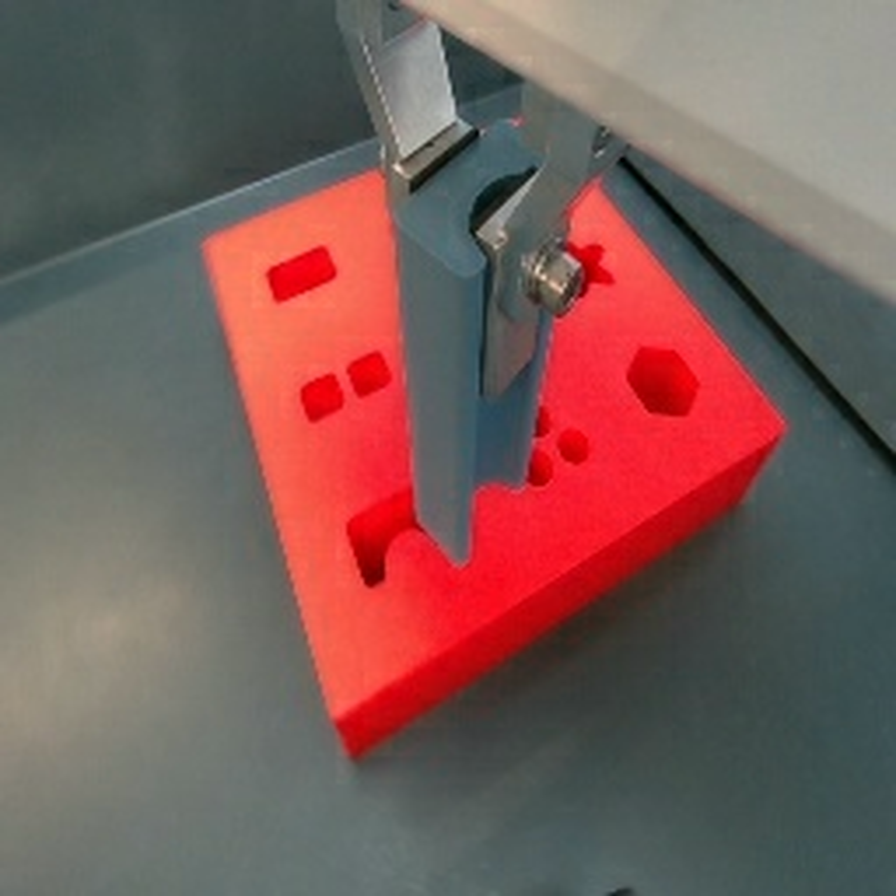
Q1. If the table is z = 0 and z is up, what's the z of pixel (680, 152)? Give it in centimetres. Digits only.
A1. 21

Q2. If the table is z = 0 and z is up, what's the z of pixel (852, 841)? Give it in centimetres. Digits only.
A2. 0

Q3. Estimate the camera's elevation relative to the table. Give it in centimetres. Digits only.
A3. 25

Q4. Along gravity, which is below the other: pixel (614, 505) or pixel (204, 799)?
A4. pixel (204, 799)

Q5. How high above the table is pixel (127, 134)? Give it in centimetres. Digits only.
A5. 5

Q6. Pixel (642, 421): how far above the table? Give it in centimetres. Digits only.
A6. 5

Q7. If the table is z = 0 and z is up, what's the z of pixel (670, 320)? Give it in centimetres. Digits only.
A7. 5

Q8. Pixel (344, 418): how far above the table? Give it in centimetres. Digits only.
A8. 5

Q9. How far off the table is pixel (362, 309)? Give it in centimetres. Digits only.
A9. 5

